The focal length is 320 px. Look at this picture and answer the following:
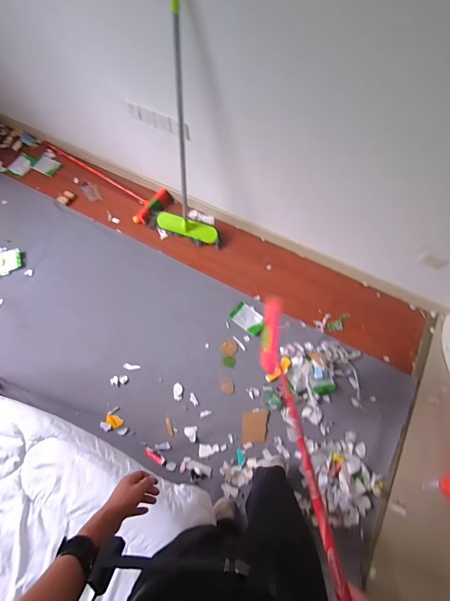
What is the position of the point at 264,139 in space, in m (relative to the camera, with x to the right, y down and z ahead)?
(0.189, -0.773, 1.560)

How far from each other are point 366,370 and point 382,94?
1.197 metres

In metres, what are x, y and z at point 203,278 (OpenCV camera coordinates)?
(-0.115, -0.117, 1.758)

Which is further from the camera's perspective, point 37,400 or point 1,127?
point 1,127

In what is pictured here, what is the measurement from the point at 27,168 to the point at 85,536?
214.6 cm

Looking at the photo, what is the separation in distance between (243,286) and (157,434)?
862 millimetres

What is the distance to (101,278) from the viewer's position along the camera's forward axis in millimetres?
1784

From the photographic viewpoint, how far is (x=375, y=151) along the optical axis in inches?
57.43

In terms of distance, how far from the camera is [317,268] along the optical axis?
5.675 ft

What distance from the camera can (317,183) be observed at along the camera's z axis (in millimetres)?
1634

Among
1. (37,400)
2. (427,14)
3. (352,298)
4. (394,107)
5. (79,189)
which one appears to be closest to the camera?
(427,14)

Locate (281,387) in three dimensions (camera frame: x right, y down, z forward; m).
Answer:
(0.262, 0.404, 1.513)

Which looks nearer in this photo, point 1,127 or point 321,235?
point 321,235

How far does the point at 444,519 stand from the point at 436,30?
1810mm

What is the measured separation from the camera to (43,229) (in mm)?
1848

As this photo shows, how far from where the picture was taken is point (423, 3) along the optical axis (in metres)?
1.133

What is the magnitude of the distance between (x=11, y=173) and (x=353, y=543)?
2586 millimetres

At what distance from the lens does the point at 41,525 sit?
1.016 m

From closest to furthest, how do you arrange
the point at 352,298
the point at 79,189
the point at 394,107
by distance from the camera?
the point at 394,107
the point at 352,298
the point at 79,189

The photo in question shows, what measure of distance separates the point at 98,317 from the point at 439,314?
173.1cm

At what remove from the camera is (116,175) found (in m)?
1.978

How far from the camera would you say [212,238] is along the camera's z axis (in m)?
1.810

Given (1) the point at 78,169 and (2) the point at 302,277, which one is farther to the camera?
(1) the point at 78,169
